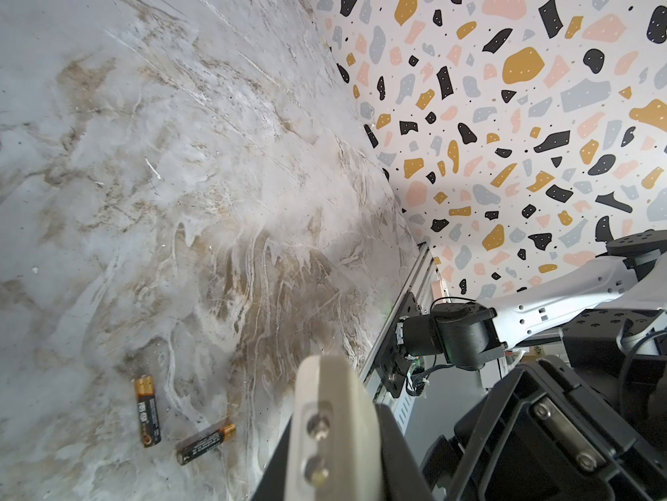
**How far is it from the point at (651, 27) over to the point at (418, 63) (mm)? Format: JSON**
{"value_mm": 366}

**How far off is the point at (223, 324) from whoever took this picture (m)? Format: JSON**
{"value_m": 0.256}

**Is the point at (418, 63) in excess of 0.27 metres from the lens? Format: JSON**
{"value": true}

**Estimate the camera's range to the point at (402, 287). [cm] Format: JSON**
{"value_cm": 55.4}

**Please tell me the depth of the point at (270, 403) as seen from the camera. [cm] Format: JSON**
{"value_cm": 26.8}

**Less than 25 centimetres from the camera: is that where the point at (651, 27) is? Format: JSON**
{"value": false}

